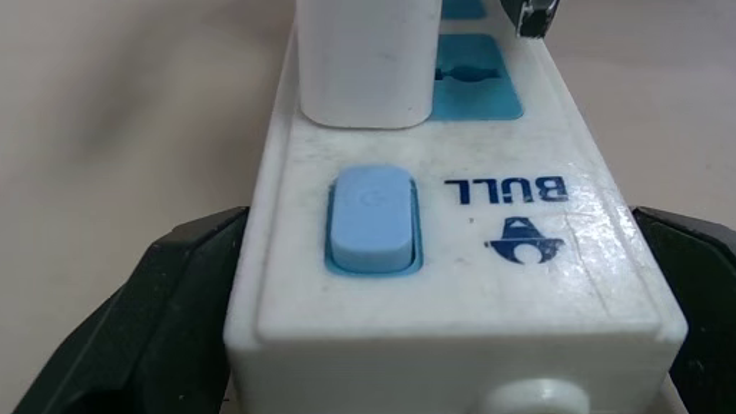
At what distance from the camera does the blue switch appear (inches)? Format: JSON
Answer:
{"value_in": 3.0}
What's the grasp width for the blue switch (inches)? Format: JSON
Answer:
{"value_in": 0.5}
